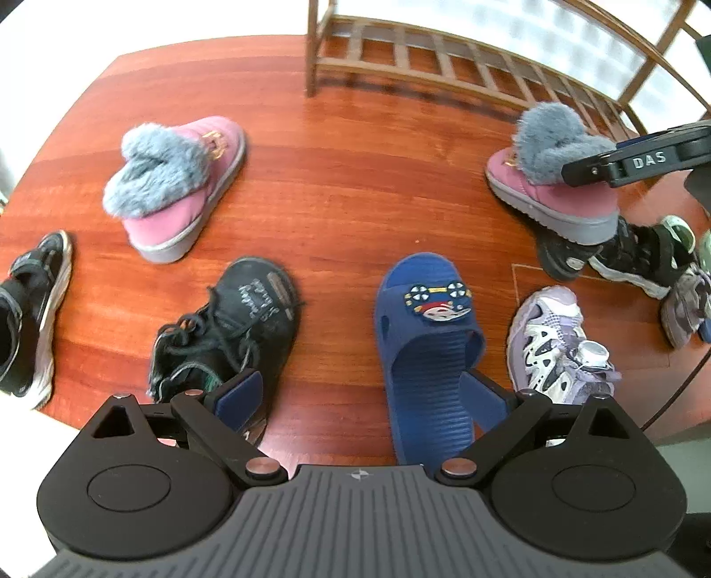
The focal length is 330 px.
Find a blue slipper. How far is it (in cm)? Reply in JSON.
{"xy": [428, 332], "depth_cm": 22.9}
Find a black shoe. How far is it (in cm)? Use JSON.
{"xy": [248, 323], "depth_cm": 22.5}
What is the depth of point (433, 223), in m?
0.341
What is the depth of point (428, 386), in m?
0.248
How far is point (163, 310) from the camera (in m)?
0.268
